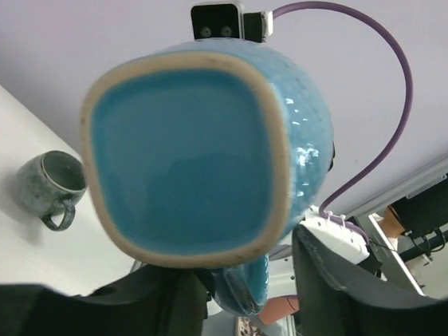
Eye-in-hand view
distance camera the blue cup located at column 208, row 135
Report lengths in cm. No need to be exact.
roughly 8 centimetres
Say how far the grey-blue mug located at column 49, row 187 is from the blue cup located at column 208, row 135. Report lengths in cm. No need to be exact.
roughly 48 centimetres
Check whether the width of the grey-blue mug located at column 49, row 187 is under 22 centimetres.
yes
